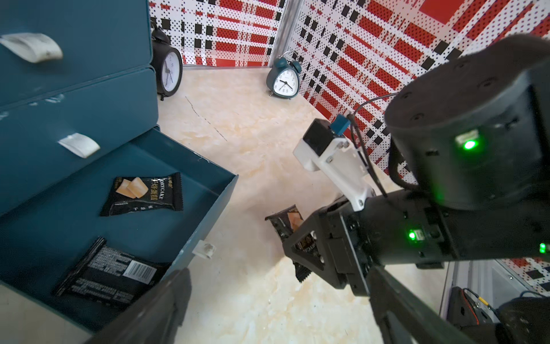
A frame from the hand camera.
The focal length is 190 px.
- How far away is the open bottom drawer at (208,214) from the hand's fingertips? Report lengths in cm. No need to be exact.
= 14
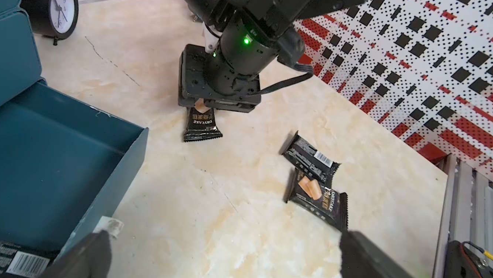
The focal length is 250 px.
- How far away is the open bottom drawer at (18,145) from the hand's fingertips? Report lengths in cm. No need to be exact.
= 30
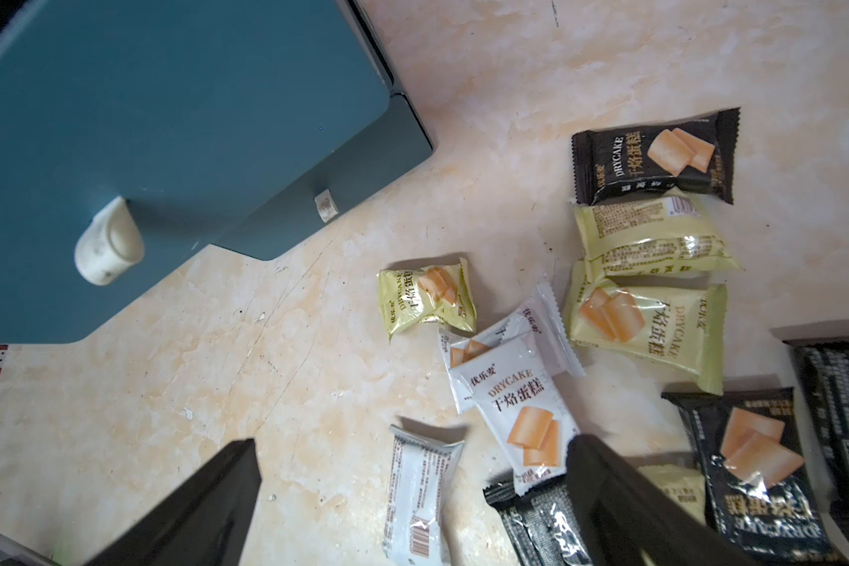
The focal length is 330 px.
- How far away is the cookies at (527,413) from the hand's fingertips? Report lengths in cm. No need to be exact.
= 12
